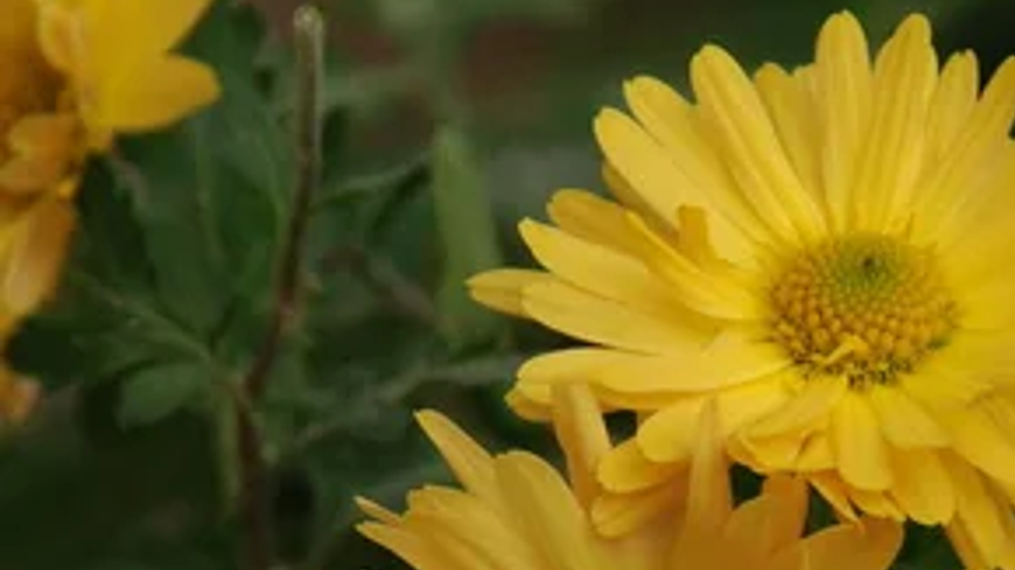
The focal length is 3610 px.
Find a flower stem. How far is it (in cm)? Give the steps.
Pixel: (285, 295)
Endpoints: (250, 568), (313, 8)
Size in the image = √((313 - 250)² + (568 - 8)²) = 564 px
Actual size ≈ 4.1 cm
Distance = focal length × actual size / size in the image = 3610 × 4.1 / 564 = 26.2 cm
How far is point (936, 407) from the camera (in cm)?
22.3
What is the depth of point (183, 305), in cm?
25.6
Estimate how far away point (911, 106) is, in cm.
22.9
